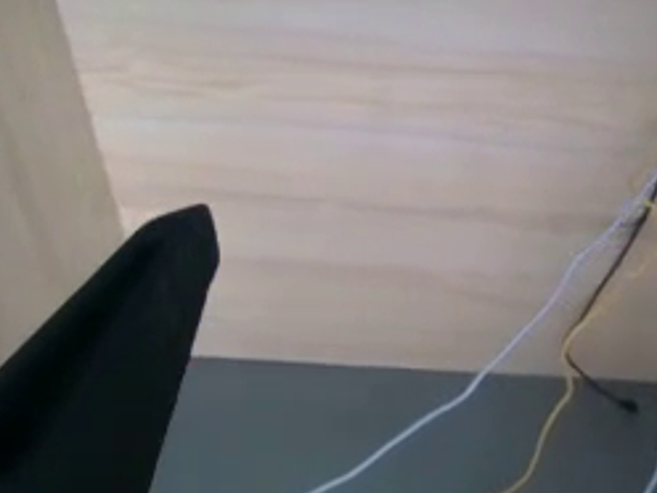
- From the camera's point of view, which is nearer: the spot at pixel [245, 332] or the spot at pixel [647, 17]? Reply in plain English.
- The spot at pixel [647, 17].
- Judging from the image, how far is the spot at pixel [332, 473] from the spot at pixel [615, 11]? No need to be exact. Reply in plain English.
- 27 inches
- need distance the spot at pixel [245, 332] to the spot at pixel [647, 17]
No need to be exact. Reply in plain English.
- It's about 27 inches.
- Which of the two, the spot at pixel [615, 11] or the spot at pixel [332, 473], is further from the camera? Reply in plain English.
- Looks like the spot at pixel [332, 473].
- Find the distance between the spot at pixel [496, 155] and the spot at pixel [263, 433]. No need to be exact. Reply in plain English.
- About 20 inches apart.
- Tell me: the spot at pixel [263, 433] or the spot at pixel [496, 155], which is nearer the camera? Reply in plain English.
- That's the spot at pixel [496, 155].
- Estimate the camera's range to the spot at pixel [478, 139]. No need to be exact. Reply in plain English.
- Estimated at 39 inches.
